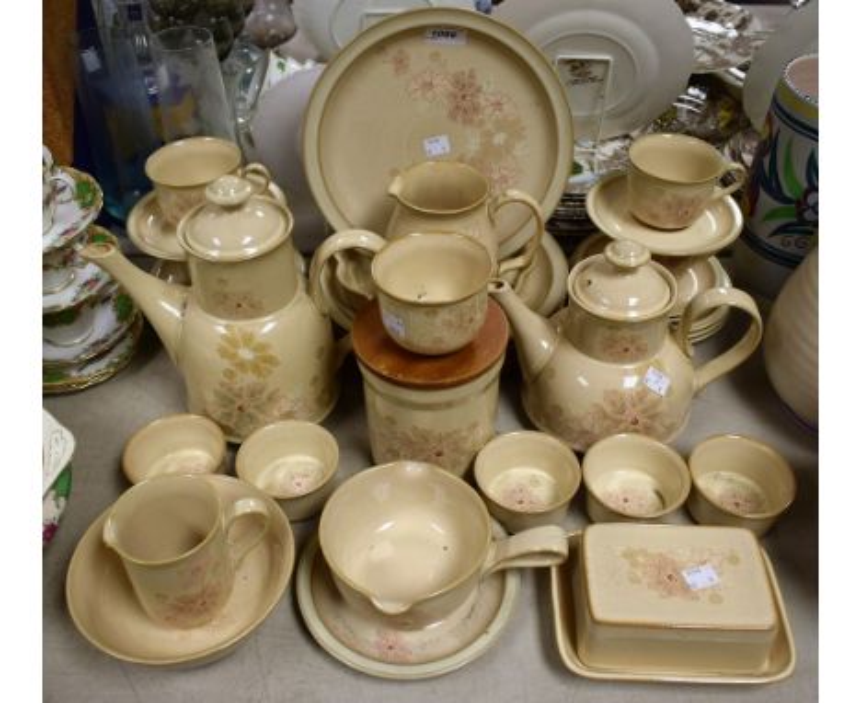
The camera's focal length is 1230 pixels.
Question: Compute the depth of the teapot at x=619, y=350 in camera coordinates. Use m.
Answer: 1.10

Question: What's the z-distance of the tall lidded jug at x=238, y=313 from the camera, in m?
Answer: 1.09

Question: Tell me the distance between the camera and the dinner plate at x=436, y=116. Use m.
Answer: 1.16

